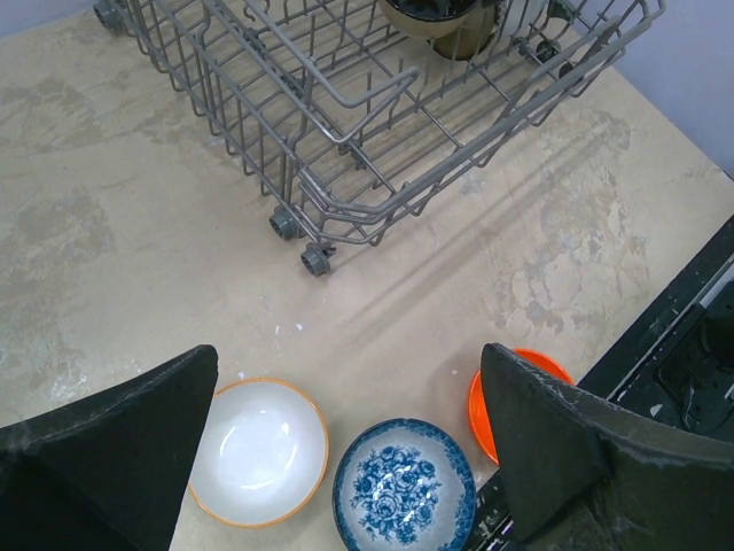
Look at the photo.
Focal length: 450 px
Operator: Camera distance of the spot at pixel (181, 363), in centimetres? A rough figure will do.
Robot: Approximately 12 cm.
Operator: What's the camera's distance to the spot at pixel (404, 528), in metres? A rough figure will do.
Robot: Looks like 0.39 m.
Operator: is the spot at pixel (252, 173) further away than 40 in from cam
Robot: No.
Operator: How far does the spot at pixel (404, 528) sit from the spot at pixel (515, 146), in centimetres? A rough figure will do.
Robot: approx 47 cm
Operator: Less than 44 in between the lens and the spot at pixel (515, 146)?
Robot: Yes.
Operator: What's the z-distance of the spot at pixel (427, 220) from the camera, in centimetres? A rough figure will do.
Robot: The camera is 52 cm from the spot at pixel (427, 220).
